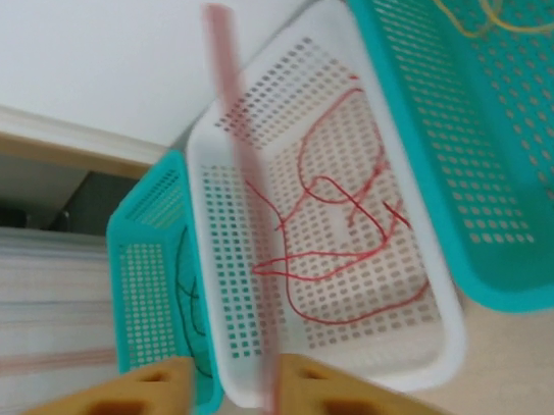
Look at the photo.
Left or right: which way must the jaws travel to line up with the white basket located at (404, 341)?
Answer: Right
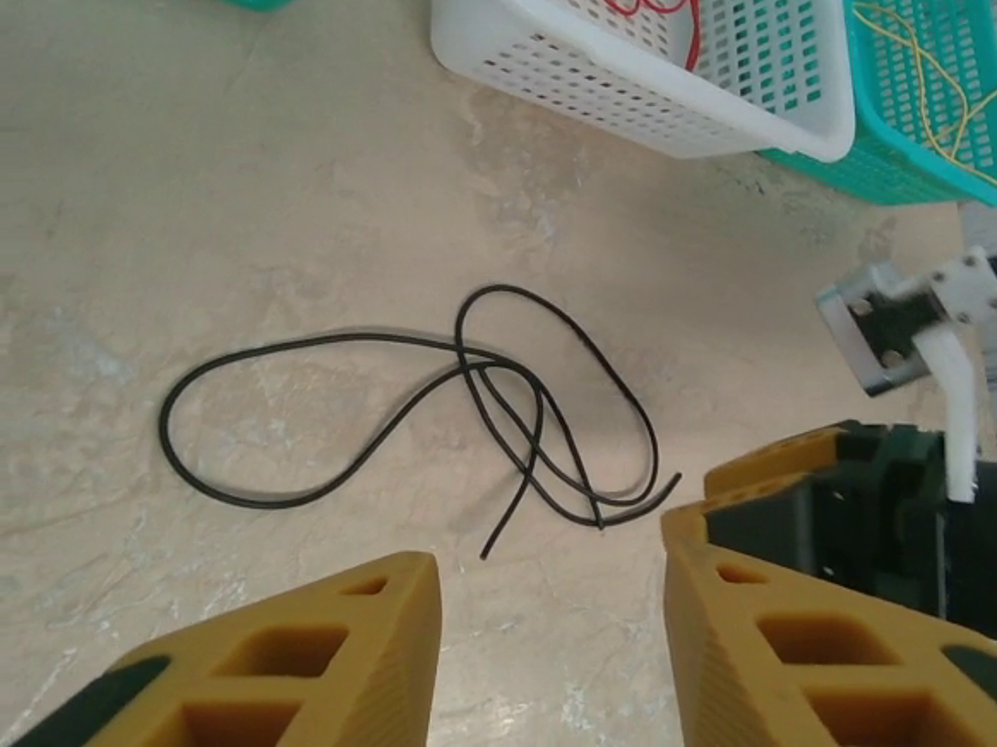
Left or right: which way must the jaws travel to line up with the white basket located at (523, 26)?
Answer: Left
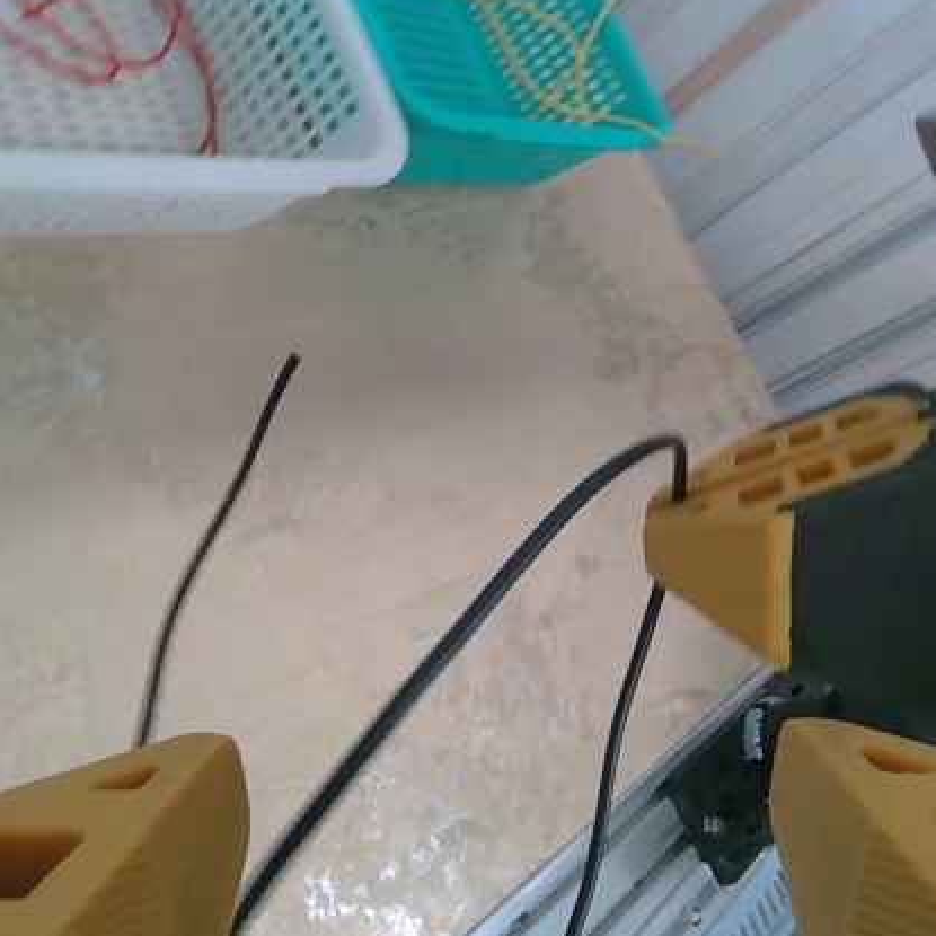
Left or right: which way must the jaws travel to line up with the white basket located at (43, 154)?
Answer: Left
